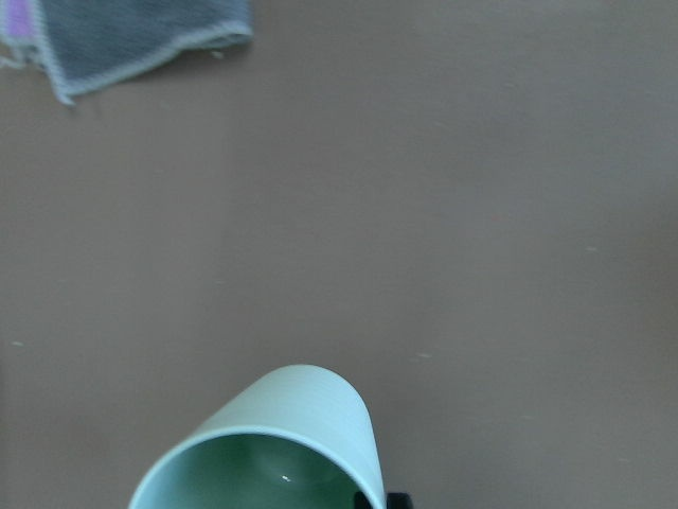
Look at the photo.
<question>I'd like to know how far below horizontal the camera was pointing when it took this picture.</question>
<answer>79 degrees.</answer>
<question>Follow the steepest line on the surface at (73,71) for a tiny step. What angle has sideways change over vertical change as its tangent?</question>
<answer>72 degrees.</answer>
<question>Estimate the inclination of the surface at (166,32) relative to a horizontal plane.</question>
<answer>8 degrees.</answer>
